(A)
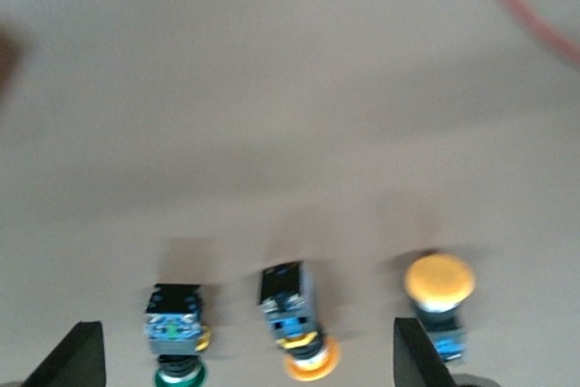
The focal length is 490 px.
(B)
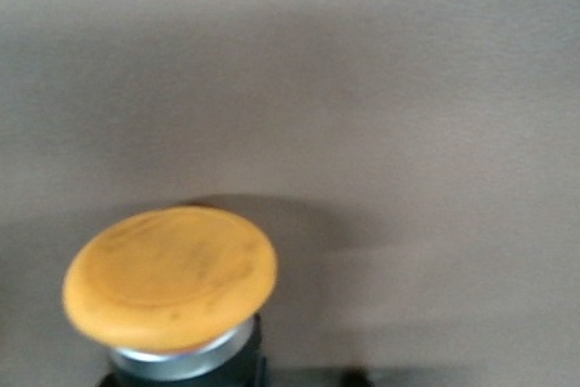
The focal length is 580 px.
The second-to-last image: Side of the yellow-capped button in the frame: right.
